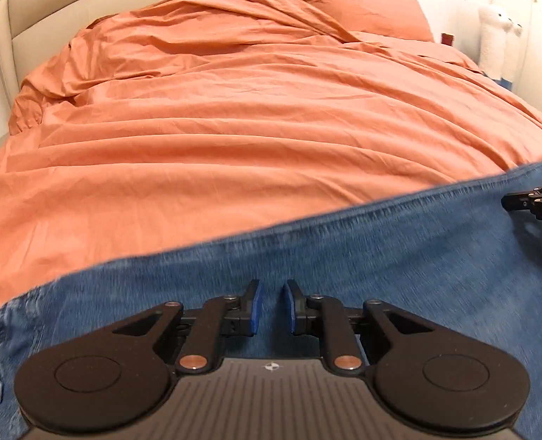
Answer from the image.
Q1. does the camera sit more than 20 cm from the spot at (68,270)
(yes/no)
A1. No

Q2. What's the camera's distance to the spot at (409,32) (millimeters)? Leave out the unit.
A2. 715

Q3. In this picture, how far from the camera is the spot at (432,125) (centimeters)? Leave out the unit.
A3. 27.6

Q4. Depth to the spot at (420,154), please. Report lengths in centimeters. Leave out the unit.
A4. 22.6

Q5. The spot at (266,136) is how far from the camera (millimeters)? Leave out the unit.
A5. 228

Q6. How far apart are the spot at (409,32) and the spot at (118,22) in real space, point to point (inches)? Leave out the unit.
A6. 39.9

